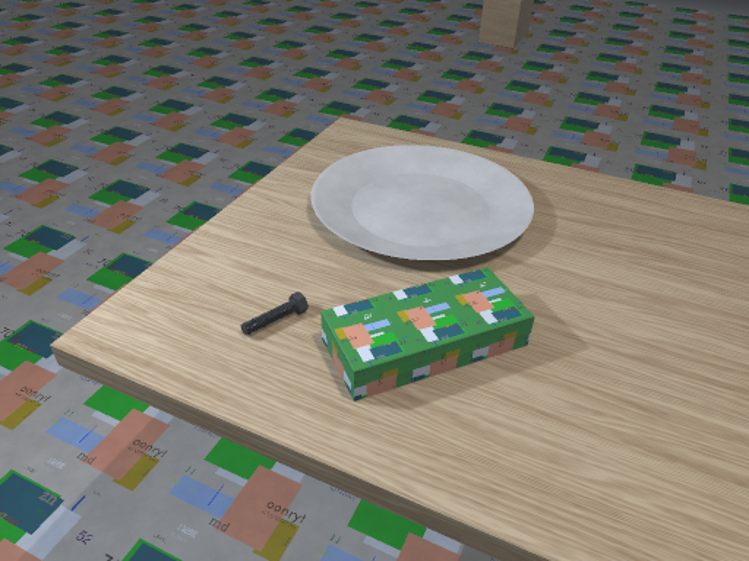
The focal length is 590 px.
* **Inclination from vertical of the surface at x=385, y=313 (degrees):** 90
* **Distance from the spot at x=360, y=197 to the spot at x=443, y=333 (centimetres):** 28.6
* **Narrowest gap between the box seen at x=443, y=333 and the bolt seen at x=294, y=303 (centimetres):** 3.7
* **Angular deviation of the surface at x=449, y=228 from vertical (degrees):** 90
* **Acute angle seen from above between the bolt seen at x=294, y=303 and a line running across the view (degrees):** 40
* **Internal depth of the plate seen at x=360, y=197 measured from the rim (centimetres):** 1.7
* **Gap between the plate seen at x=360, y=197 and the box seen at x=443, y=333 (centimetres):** 3.8
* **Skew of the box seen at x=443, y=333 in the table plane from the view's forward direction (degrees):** 65
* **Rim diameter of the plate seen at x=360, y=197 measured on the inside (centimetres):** 26.0
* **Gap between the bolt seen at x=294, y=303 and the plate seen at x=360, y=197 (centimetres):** 9.0
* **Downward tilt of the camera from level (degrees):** 39
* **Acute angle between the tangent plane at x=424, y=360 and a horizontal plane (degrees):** 90
